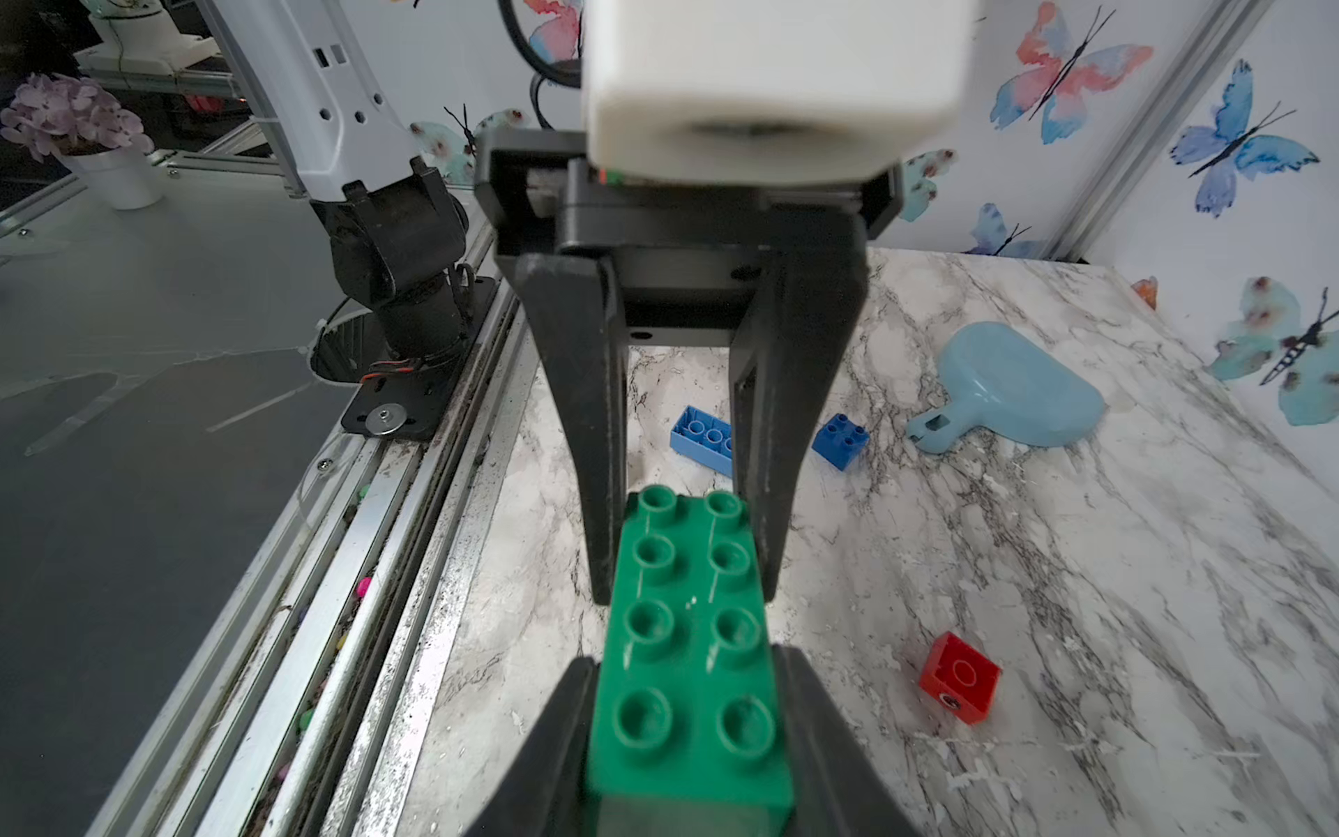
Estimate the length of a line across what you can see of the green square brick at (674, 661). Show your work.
Physical size: about 3.0 cm
Opposite edges: (603, 661), (771, 661)
Size in pixels = 771 - 603 = 168 px
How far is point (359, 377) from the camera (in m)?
0.406
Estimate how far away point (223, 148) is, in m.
0.662
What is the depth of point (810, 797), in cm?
6.7
